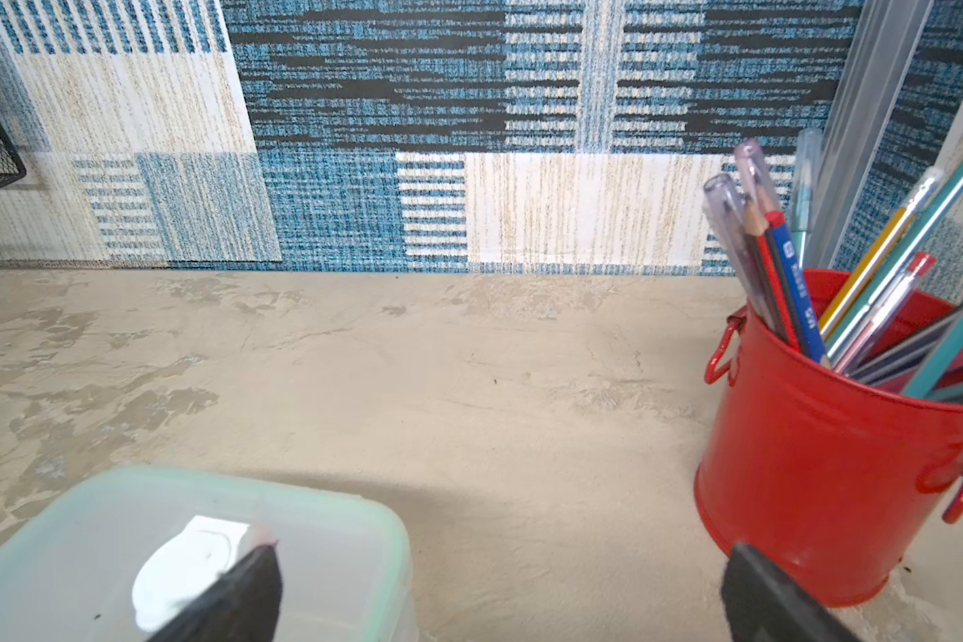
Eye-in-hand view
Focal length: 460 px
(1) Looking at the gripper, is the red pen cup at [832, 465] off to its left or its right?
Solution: right
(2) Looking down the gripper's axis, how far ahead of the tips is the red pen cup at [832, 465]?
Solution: ~2.9 in
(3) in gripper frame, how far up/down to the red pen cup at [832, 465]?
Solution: down by 1.5 in
